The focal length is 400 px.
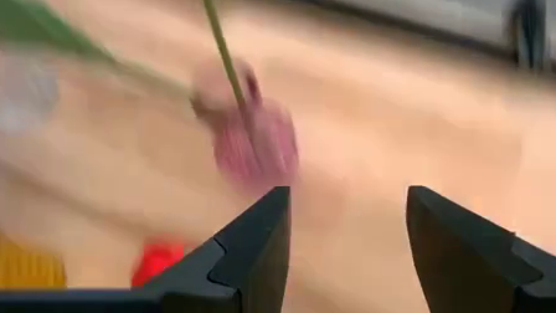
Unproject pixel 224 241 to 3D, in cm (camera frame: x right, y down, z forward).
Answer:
(-0.9, 1.5, 7.4)

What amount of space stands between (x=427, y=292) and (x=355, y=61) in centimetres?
28.2

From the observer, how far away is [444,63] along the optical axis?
12.96 inches

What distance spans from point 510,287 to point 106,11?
1.463ft

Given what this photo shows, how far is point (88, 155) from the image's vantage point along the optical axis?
1.179 ft

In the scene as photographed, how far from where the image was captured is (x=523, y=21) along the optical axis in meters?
0.305

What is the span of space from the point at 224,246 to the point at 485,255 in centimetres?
4.5

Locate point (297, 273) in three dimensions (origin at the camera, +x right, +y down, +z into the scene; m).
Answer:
(0.015, 0.083, 0.291)

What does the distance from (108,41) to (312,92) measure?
209mm

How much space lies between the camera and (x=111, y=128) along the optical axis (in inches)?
14.41

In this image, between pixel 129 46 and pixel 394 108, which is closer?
pixel 394 108

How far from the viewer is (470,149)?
0.980 feet

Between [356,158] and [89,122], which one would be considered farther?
[89,122]

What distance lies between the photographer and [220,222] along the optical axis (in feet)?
1.037

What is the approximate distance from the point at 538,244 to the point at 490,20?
19.4 cm

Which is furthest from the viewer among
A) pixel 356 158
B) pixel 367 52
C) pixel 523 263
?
pixel 367 52

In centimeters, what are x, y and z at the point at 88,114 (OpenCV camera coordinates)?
(-16.6, -3.8, 37.5)

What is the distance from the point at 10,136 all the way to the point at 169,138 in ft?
0.484

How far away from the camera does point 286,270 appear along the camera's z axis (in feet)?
0.313

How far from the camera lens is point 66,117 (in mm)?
378

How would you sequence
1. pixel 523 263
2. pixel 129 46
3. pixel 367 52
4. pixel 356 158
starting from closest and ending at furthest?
pixel 523 263
pixel 356 158
pixel 367 52
pixel 129 46

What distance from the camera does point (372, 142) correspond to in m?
0.316

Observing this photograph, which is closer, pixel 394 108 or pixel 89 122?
pixel 394 108
